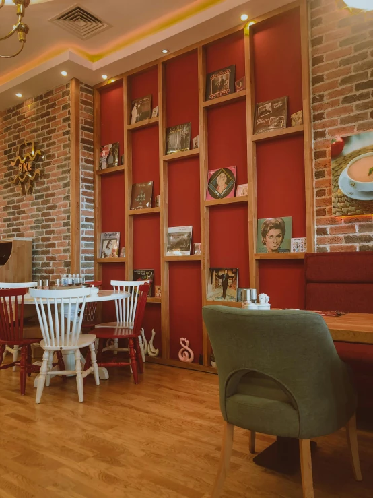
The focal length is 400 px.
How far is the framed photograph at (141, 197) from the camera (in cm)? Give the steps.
Edge pixels: (142, 182), (141, 208)
Real size: about 31.2 cm
Size in the image = sqrt((142 - 141)^2 + (208 - 182)^2) = 26 px
Distance = focal length * real size / size in the image = 400 * 31.2 / 26 = 480.0 cm
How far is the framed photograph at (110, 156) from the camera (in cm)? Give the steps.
Edge pixels: (109, 144), (109, 168)
Real size: about 30.3 cm
Size in the image = 168 - 144 = 24 px
Distance = focal length * real size / size in the image = 400 * 30.3 / 24 = 505.0 cm
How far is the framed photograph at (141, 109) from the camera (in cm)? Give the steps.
Edge pixels: (150, 95), (131, 123)
Real size: about 41.3 cm
Size in the image = sqrt((150 - 131)^2 + (123 - 95)^2) = 34 px
Distance = focal length * real size / size in the image = 400 * 41.3 / 34 = 485.9 cm
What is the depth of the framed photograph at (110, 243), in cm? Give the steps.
Edge pixels: (109, 232), (109, 258)
Real size: about 32.5 cm
Size in the image = 258 - 232 = 26 px
Distance = focal length * real size / size in the image = 400 * 32.5 / 26 = 500.0 cm
